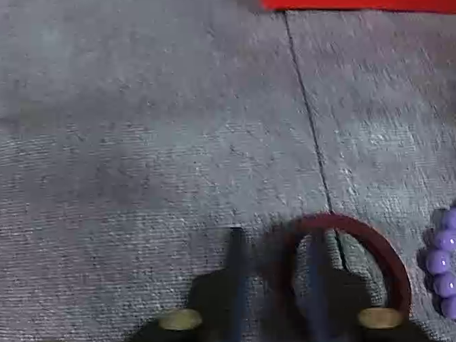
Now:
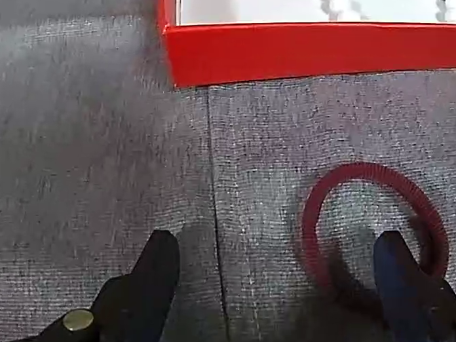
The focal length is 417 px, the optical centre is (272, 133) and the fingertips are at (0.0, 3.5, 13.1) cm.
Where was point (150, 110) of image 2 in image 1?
[242, 23]
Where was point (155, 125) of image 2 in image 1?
[248, 32]
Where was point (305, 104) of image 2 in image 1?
[359, 27]
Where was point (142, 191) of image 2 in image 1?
[245, 73]
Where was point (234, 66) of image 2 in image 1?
out of view
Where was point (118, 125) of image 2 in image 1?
[219, 31]
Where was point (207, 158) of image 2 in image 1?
[292, 55]
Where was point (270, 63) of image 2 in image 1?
out of view
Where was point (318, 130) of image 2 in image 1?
[371, 43]
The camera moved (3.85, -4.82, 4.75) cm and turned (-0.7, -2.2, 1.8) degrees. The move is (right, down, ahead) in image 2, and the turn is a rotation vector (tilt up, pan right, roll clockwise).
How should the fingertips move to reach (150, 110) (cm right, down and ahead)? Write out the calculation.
Match in image 1: (242, 23)
Lens distortion: small
With the camera's turn undone = (242, 23) rotated by (0.7, 2.2, -1.8) degrees = (254, 19)
Parallax in x = 254 − 150 = 104 px
Pixels from centre = 254 − 272 = -18 px
Depth = (focal length × move right − pixels from centre × move ahead) ÷ parallax = (417 × 3.85 − (-18) × 4.75) ÷ 104 = (1605.45 − (-85.5)) ÷ 104 = 1690.95 ÷ 104 = 16.3 cm
Right of the camera = (x − centre x) × depth ÷ focal length = (150 − 272) × 16.3 ÷ 417 = -4.8 cm
Down from the camera = (y − centre y) × depth ÷ focal length = (110 − 133) × 16.3 ÷ 417 = -0.9 cm
Offset = (right, down, depth) − fingertips = (-4.8, -0.9, 16.3) − (0.0, 3.5, 13.1) = (-4.8, -4.4, 3.2) cm
Between the fingers? no
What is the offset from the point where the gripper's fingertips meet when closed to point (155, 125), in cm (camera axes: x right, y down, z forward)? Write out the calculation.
Match in image 1: (248, 32)
Lens distortion: small
With the camera's turn undone = (248, 32) rotated by (0.7, 2.2, -1.8) degrees = (261, 27)
Parallax in x = 261 − 155 = 106 px
Pixels from centre = 261 − 272 = -11 px
Depth = (focal length × move right − pixels from centre × move ahead) ÷ parallax = (417 × 3.85 − (-11) × 4.75) ÷ 106 = (1605.45 − (-52.25)) ÷ 106 = 1657.7 ÷ 106 = 15.6 cm
Right of the camera = (x − centre x) × depth ÷ focal length = (155 − 272) × 15.6 ÷ 417 = -4.4 cm
Down from the camera = (y − centre y) × depth ÷ focal length = (125 − 133) × 15.6 ÷ 417 = -0.3 cm
Offset = (right, down, depth) − fingertips = (-4.4, -0.3, 15.6) − (0.0, 3.5, 13.1) = (-4.4, -3.8, 2.5) cm
Between the fingers? no
